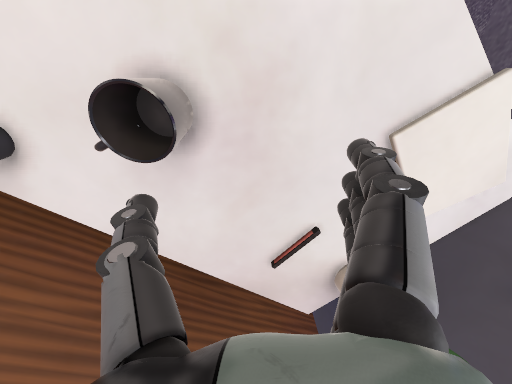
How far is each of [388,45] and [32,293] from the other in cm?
81.1

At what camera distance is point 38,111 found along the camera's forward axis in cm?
28.5

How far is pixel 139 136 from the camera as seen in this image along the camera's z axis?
0.889 ft

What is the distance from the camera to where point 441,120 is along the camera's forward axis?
0.313 metres

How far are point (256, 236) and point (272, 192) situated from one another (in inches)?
5.03

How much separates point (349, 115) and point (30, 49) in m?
0.459

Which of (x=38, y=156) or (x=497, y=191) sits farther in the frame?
(x=497, y=191)

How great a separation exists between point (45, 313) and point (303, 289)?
0.626 metres

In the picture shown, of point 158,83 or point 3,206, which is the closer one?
point 158,83

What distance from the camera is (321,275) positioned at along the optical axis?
1.812ft

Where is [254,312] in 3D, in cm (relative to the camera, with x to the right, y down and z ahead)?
(-0.6, 47.9, 75.2)

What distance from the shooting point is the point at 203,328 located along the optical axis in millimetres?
588

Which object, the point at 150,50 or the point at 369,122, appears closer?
the point at 150,50

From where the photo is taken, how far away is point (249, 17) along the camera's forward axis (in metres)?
0.242

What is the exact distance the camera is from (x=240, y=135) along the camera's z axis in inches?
12.67

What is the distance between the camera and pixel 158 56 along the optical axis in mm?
258

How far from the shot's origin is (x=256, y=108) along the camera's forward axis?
0.986ft

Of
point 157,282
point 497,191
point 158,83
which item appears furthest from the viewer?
point 497,191

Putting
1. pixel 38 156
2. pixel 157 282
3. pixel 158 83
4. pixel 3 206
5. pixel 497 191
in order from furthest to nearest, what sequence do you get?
pixel 3 206 > pixel 497 191 > pixel 38 156 > pixel 158 83 > pixel 157 282

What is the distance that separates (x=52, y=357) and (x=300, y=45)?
709 mm

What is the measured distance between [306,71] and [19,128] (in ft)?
1.482

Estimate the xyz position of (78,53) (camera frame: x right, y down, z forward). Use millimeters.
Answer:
(-236, -184, 252)

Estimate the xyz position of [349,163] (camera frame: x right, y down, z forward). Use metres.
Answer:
(0.179, -0.055, 0.362)
